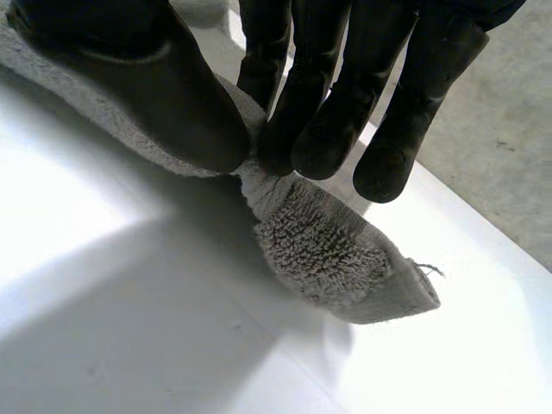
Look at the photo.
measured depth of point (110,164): 8in.
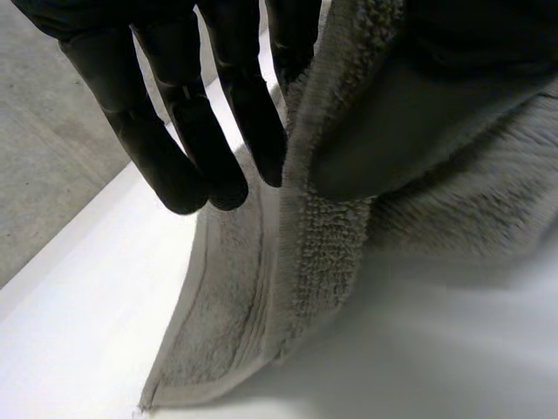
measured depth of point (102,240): 16in.
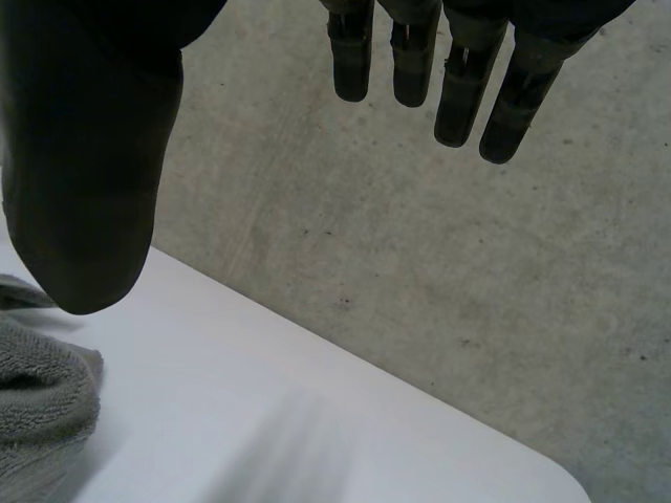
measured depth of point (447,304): 26in.
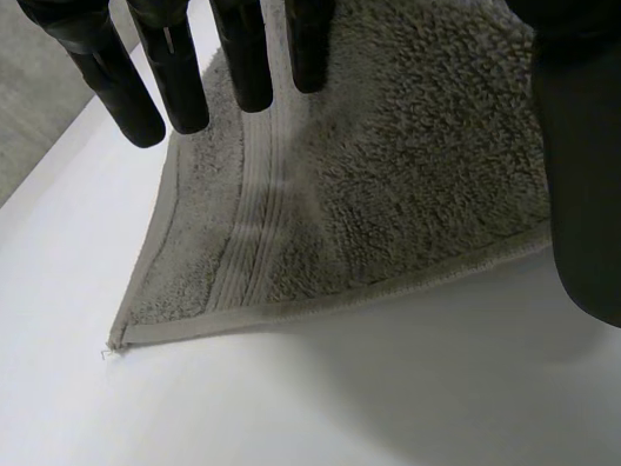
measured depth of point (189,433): 6in.
